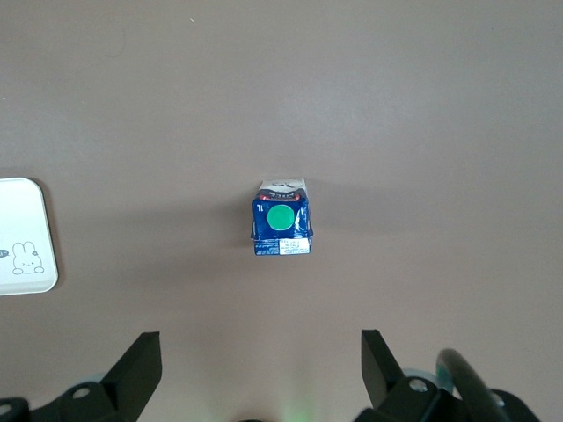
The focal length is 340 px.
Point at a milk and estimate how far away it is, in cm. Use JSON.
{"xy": [281, 219], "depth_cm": 42.6}
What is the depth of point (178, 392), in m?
0.70
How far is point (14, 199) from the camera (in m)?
0.62
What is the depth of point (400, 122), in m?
0.60
